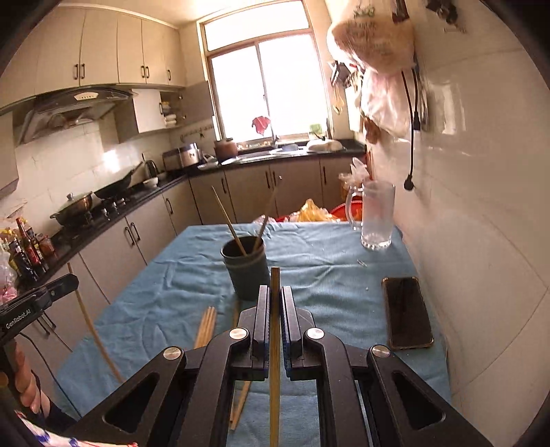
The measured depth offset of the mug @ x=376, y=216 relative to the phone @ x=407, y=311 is 0.154 m.
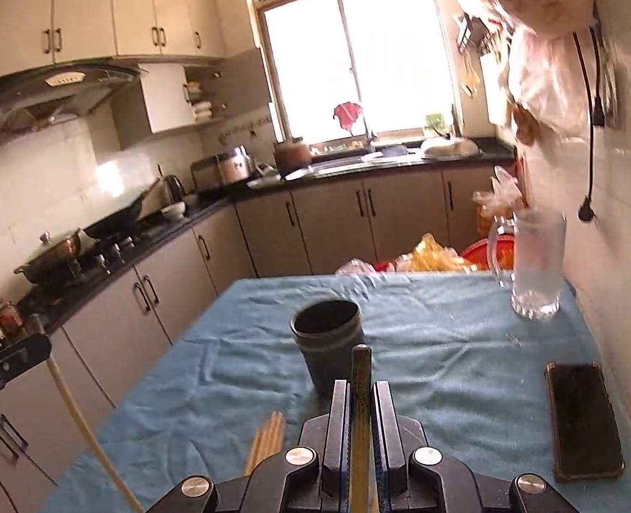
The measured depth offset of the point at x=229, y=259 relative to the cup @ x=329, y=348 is 1.402 m.
